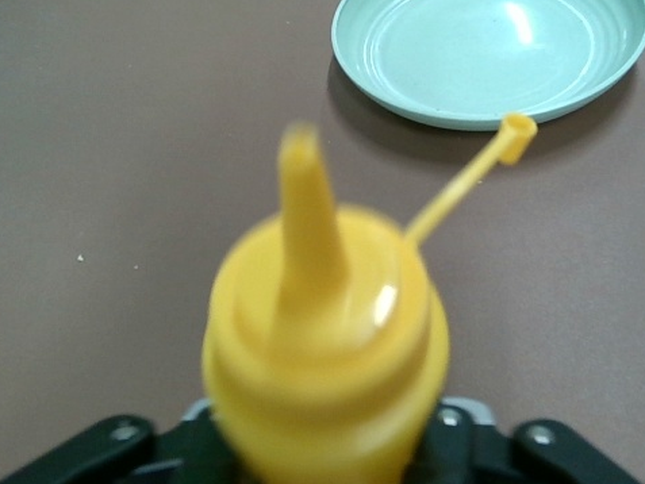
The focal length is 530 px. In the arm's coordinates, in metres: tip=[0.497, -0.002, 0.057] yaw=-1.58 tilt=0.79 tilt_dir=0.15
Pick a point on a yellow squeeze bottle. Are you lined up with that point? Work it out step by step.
Yellow squeeze bottle: at (326, 344)
Spot straight below the gripper: (351, 375)
Gap right in the picture ≈ 0.006 m (as if seen from straight overhead; perspective puts the point's pixel left of the landing spot)
Gap up in the picture ≈ -0.010 m (as if seen from straight overhead; perspective puts the point's pixel above the landing spot)
Picture right, in the arm's axes = (cos(yaw), sin(yaw)) = (cos(-1.58), sin(-1.58)) = (-0.009, -1.000)
Picture up, in the arm's axes = (-sin(yaw), cos(yaw)) = (1.000, -0.009)
Move = gap right * picture right + gap up * picture up = 0.006 * (-0.009, -1.000) + (-0.010) * (1.000, -0.009) = (-0.010, -0.006) m
New position = tip + move = (0.497, -0.002) + (-0.010, -0.006) = (0.487, -0.008) m
Length of the move = sqrt((-0.010)^2 + (-0.006)^2) = 0.012 m
Lined up (within 0.02 m)? 0.012 < 0.02, so yes
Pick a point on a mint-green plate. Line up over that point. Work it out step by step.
Mint-green plate: at (468, 30)
Spot straight below the gripper: (351, 375)
Gap right in the picture ≈ 0.062 m
Gap up in the picture ≈ 0.250 m
Picture right, in the arm's axes = (cos(yaw), sin(yaw)) = (cos(-1.58), sin(-1.58)) = (-0.009, -1.000)
Picture up, in the arm's axes = (-sin(yaw), cos(yaw)) = (1.000, -0.009)
Move = gap right * picture right + gap up * picture up = 0.062 * (-0.009, -1.000) + 0.250 * (1.000, -0.009) = (0.249, -0.064) m
New position = tip + move = (0.497, -0.002) + (0.249, -0.064) = (0.746, -0.066) m
Length of the move = sqrt(0.249^2 + (-0.064)^2) = 0.257 m
Lined up before the move (within 0.02 m)? 0.257 >= 0.02, so no
